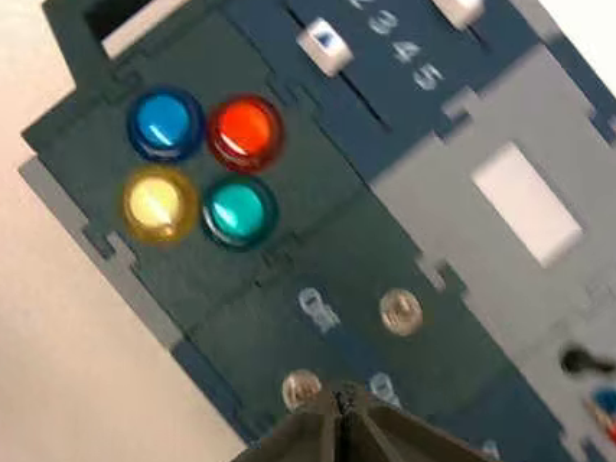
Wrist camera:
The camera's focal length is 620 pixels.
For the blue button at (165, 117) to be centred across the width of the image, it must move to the right.
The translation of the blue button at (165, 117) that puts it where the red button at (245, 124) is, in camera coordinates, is 1.3 inches right, 0.1 inches down and 0.0 inches forward.
